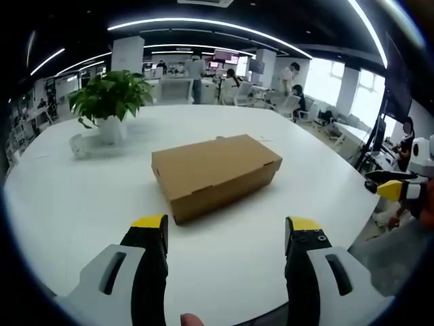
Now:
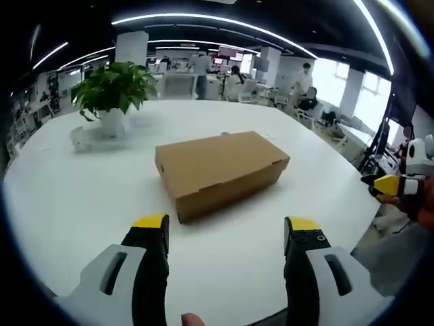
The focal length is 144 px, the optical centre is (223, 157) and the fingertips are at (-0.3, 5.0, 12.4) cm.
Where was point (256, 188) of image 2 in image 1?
[250, 189]
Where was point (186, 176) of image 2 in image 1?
[180, 180]
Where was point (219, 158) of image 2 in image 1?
[212, 162]
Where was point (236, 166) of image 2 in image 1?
[228, 169]
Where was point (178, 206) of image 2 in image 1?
[174, 209]
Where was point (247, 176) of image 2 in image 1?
[239, 178]
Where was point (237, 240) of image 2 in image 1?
[233, 239]
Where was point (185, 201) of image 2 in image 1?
[179, 204]
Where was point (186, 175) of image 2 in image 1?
[180, 179]
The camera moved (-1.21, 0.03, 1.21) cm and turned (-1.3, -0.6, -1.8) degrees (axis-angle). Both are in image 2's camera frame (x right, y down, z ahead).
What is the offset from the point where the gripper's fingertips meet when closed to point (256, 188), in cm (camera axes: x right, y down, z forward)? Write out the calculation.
Match in image 1: (250, 189)
Lens distortion: small
Corrected for the turn = (250, 189) rotated by (1.3, 0.6, 1.8) degrees = (250, 186)
Disparity in x = 250 - 256 = -6 px, too small to triangulate
Depth ~ 34.1 cm
Right of the camera ~ 8.2 cm
Down from the camera ~ 7.5 cm
Offset = (right, down, depth) - fingertips = (8.2, 7.5, 34.1) - (-0.3, 5.0, 12.4) = (8.5, 2.5, 21.7) cm
Would the fingertips close on that exact spot? no
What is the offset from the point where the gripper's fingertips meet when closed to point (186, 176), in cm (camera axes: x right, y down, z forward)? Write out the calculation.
Match in image 1: (180, 180)
Lens distortion: small
Corrected for the turn = (180, 180) rotated by (1.3, 0.6, 1.8) degrees = (181, 175)
Disparity in x = 181 - 186 = -5 px, too small to triangulate
Depth ~ 24.2 cm
Right of the camera ~ -6.4 cm
Down from the camera ~ 3.3 cm
Offset = (right, down, depth) - fingertips = (-6.4, 3.3, 24.2) - (-0.3, 5.0, 12.4) = (-6.1, -1.7, 11.8) cm
Would the fingertips close on that exact spot? no
